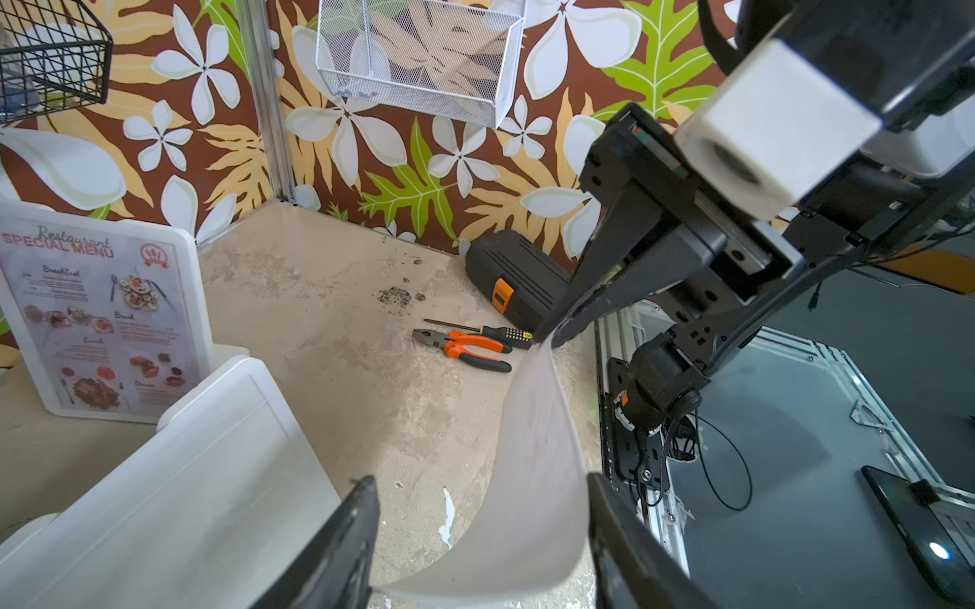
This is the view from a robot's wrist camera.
**Question:** Could you estimate how far the pinkish SPECIAL MENU is from the camera, in inches? Round it.
**Answer:** 12 in

**Question:** Which way is the pinkish SPECIAL MENU, left or right of the gripper jaws?
**Answer:** left

